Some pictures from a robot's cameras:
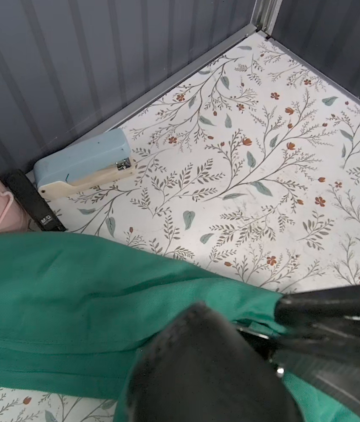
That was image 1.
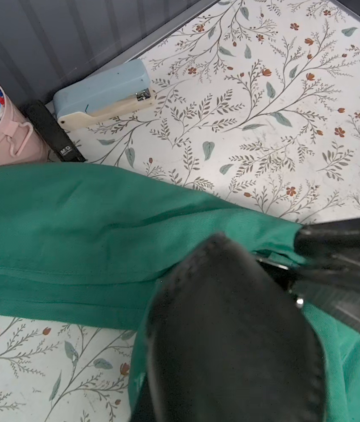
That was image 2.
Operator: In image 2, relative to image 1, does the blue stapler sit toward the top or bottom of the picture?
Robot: top
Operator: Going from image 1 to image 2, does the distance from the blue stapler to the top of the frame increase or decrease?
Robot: decrease
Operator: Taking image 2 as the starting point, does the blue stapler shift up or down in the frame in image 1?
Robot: down
